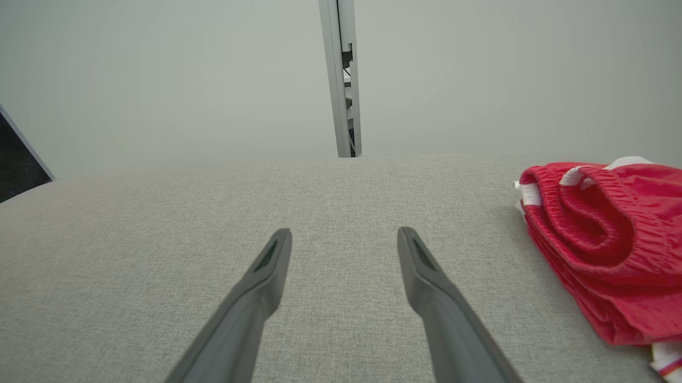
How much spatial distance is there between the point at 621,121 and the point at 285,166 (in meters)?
0.754

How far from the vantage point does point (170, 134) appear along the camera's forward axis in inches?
27.93

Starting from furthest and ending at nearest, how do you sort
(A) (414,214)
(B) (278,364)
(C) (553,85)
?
1. (C) (553,85)
2. (A) (414,214)
3. (B) (278,364)

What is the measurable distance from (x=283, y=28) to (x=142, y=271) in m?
0.560

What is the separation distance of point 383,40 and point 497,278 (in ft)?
1.819

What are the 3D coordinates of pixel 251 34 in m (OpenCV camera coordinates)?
(-0.198, -0.391, 0.572)

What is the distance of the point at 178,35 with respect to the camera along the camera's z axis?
57.8 centimetres

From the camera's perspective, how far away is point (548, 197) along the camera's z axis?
206 millimetres

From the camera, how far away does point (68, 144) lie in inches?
29.64

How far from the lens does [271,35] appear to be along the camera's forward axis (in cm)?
57.0

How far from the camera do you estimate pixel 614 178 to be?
172 mm

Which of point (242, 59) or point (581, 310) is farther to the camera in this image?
point (242, 59)

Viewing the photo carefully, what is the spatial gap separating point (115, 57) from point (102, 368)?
2.474 feet

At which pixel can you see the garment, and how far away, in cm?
[602,239], 17.0 cm

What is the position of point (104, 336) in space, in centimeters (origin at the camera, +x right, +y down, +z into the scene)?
(-17.3, 9.1, 18.5)

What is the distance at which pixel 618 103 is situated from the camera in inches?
21.74

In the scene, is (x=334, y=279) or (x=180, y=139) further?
(x=180, y=139)

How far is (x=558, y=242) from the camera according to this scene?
189 millimetres
